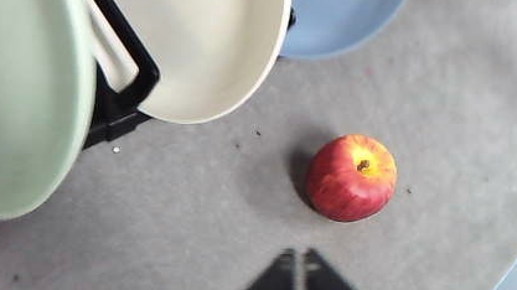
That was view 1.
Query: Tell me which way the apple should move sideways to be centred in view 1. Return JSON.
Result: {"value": "left"}
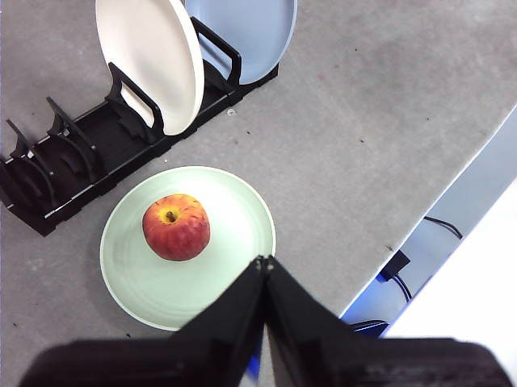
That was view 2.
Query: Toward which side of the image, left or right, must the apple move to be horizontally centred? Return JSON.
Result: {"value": "right"}
